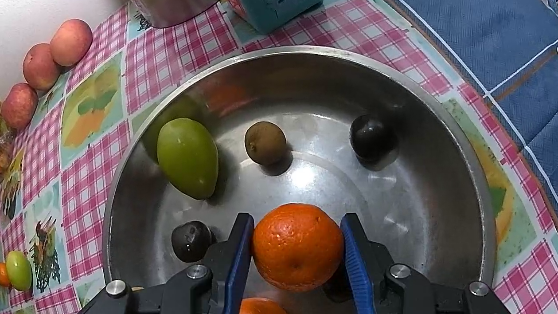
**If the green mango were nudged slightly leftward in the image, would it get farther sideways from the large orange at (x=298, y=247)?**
Yes.

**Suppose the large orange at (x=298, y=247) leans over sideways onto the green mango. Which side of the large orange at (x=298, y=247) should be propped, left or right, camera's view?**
Left.

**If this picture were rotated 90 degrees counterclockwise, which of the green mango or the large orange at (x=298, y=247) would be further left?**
The green mango.

